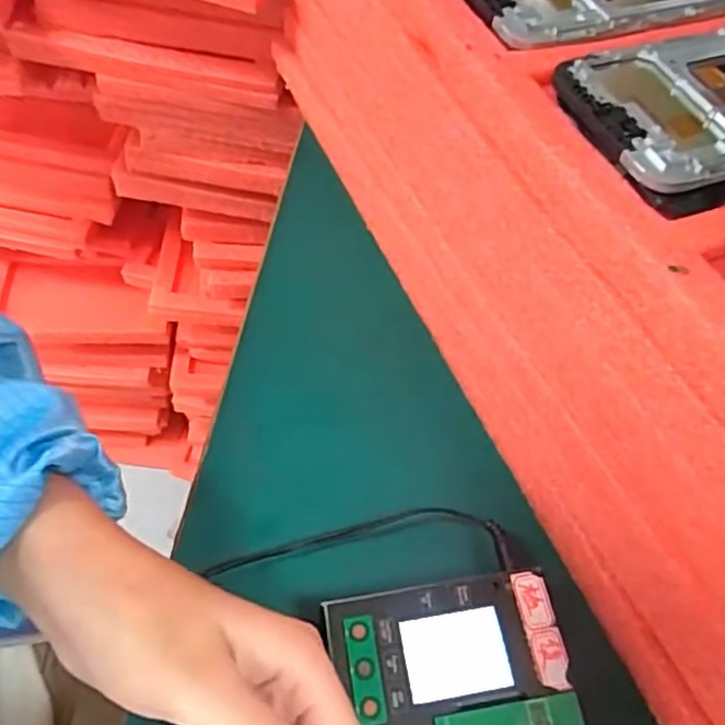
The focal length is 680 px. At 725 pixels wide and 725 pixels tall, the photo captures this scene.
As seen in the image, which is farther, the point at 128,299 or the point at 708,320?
the point at 128,299

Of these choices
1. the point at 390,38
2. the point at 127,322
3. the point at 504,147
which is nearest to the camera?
the point at 504,147

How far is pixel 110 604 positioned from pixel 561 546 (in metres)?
0.204

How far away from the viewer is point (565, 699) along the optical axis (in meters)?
0.264

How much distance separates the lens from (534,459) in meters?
0.327

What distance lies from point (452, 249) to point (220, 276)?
1.372 ft

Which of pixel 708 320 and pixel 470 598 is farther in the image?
pixel 470 598

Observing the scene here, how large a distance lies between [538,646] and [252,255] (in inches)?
20.66

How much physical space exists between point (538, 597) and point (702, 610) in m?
0.066

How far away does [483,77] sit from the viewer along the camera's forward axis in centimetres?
25.6

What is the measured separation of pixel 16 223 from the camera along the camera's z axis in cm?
74.4

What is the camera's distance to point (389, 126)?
36.1 centimetres

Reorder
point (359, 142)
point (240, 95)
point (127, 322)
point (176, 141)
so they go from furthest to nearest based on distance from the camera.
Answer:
1. point (127, 322)
2. point (176, 141)
3. point (240, 95)
4. point (359, 142)

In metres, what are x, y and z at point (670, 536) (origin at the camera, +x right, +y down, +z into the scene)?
(0.115, 0.064, 0.248)

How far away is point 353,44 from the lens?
374mm

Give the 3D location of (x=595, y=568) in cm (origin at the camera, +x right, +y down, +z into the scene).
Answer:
(10.5, 9.3, 30.3)

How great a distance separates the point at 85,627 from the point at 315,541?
12.4 centimetres

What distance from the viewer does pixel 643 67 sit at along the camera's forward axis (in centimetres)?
26.5

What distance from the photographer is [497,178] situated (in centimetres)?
27.3

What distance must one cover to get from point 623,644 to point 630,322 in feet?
0.532

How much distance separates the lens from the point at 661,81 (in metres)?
0.262

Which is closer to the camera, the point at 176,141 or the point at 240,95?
the point at 240,95

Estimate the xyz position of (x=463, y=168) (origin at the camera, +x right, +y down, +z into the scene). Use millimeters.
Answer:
(45, -86, 299)
